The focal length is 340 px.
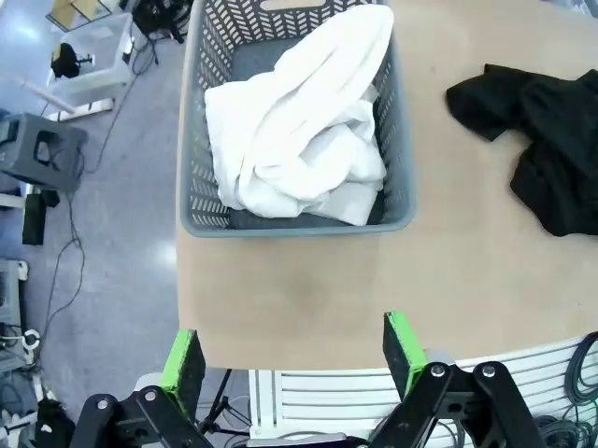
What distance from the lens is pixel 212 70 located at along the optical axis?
0.417 metres

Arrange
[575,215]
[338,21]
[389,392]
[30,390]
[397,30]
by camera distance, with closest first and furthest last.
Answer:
[338,21] → [575,215] → [397,30] → [389,392] → [30,390]

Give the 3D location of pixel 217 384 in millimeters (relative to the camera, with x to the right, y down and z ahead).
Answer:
(-354, 694, 1345)

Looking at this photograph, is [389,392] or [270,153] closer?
[270,153]

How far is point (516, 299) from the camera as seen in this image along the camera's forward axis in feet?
1.349

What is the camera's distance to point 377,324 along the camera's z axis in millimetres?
435

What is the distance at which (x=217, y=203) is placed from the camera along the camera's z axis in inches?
17.45

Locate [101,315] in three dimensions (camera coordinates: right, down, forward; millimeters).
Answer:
(-965, 441, 1424)

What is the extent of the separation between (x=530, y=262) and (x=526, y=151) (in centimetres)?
16.1

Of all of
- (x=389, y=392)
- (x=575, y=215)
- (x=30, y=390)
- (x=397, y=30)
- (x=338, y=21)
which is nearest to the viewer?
(x=338, y=21)

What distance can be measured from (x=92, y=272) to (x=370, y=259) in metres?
1.508

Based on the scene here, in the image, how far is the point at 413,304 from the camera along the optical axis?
0.430 metres

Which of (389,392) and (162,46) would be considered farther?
(162,46)

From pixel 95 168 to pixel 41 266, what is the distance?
666 mm

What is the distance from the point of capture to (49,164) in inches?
59.83

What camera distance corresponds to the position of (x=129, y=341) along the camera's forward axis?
1.398 meters

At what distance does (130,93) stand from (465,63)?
1576mm

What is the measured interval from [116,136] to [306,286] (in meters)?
1.464

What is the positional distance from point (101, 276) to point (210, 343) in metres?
1.280

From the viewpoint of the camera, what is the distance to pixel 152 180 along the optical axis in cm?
142.2

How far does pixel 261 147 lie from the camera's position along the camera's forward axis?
342mm

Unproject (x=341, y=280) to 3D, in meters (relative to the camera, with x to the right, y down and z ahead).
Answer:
(0.058, 0.072, 0.443)

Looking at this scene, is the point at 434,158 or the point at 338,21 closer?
the point at 338,21
